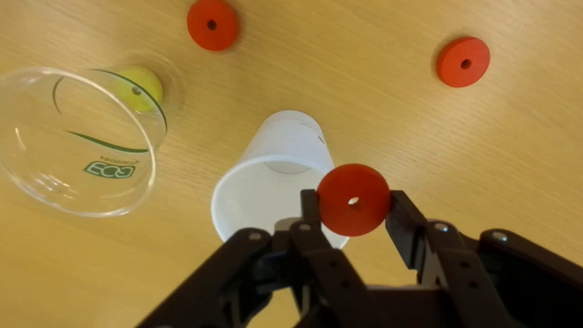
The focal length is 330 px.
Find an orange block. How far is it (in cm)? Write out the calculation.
Position in the image: (353, 183)
Endpoints: (349, 163), (359, 235)
Size in pixels = sqrt((359 - 349)**2 + (235 - 163)**2) = 73 px
Physical size ~ 3.6 cm
Distance = focal length * physical size / size in pixels = 330 * 3.6 / 73 = 16.3 cm
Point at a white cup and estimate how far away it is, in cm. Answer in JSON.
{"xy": [289, 141], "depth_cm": 20.9}
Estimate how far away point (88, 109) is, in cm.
29.4
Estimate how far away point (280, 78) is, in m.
0.274
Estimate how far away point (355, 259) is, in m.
0.378
